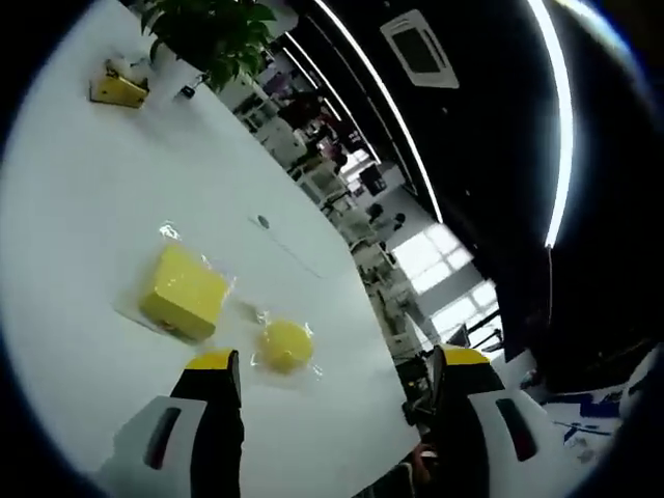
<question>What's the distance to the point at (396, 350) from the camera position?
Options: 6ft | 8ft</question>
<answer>8ft</answer>
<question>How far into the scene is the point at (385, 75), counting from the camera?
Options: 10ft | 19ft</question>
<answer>10ft</answer>
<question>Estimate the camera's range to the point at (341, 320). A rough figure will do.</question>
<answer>2ft</answer>
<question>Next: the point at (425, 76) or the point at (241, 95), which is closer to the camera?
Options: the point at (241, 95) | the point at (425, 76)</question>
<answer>the point at (425, 76)</answer>
